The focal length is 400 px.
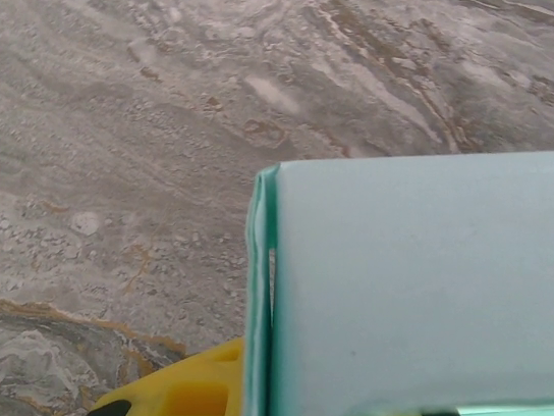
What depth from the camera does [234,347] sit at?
83 mm

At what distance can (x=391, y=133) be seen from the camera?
228mm

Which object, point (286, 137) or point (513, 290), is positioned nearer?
point (513, 290)

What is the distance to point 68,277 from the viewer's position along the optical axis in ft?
0.49

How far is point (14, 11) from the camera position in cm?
19.0

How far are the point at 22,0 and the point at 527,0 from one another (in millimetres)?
361

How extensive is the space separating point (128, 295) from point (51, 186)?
56 millimetres

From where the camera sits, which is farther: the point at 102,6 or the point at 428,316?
the point at 102,6

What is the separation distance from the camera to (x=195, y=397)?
2.76 inches

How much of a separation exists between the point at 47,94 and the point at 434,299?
0.19 meters

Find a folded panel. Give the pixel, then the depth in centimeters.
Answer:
(425, 280), 6.3 centimeters

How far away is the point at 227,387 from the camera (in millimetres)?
69

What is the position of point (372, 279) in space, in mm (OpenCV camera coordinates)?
(15, 11, 63)

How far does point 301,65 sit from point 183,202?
4.32 inches

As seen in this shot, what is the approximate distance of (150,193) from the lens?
0.569 ft

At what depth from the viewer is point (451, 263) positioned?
6.4 cm

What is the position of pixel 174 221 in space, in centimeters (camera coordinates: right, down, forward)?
(-4.4, 0.6, 17.2)

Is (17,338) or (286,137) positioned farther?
(286,137)
